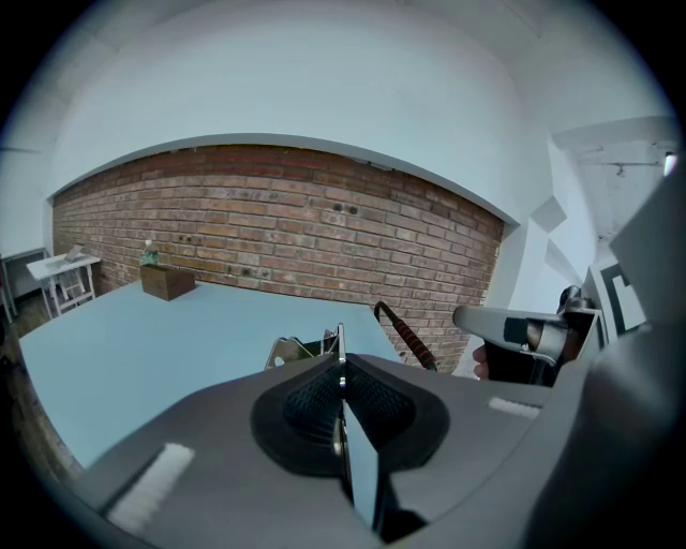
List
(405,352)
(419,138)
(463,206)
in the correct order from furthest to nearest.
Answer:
1. (405,352)
2. (463,206)
3. (419,138)

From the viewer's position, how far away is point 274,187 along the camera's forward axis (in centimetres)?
62.7

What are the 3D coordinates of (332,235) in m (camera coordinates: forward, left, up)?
(0.710, 0.043, 0.177)

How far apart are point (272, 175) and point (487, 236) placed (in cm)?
126.7

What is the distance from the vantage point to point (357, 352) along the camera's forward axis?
17.67 inches

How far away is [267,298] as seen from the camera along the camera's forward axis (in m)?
0.67

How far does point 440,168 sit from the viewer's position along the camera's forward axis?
56.0 centimetres

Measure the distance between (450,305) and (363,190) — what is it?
2.773 feet

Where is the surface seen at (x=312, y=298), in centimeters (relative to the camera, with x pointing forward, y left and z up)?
(76.9, 14.5, -11.7)

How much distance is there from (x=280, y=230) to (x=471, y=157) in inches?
38.81

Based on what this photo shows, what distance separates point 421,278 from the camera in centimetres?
81.9

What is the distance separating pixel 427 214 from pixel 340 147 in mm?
523

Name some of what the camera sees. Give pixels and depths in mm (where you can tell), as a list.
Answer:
- pale blue tabletop (128, 355)
- red brick wall (267, 237): 675 mm
- red-and-black banded rod (402, 334): 453 mm

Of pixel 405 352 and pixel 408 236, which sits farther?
pixel 405 352

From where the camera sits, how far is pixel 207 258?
2.154ft

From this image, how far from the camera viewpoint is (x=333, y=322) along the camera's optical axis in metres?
0.60

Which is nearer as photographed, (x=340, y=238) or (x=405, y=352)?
(x=340, y=238)

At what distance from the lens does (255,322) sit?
1.615 feet
